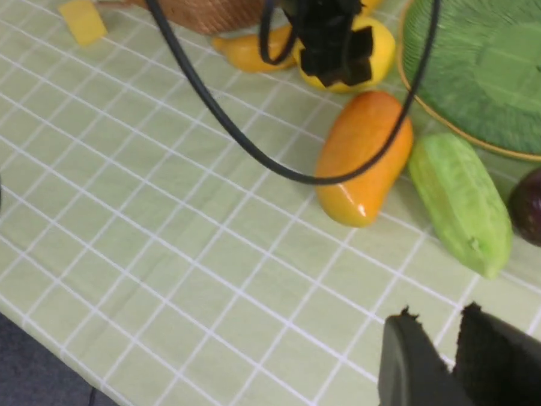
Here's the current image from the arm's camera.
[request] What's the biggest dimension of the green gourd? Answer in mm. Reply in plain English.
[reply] Approximately 116 mm.
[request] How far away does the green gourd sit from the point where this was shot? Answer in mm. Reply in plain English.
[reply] Roughly 395 mm.
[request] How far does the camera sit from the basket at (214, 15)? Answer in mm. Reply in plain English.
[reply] Maybe 557 mm.
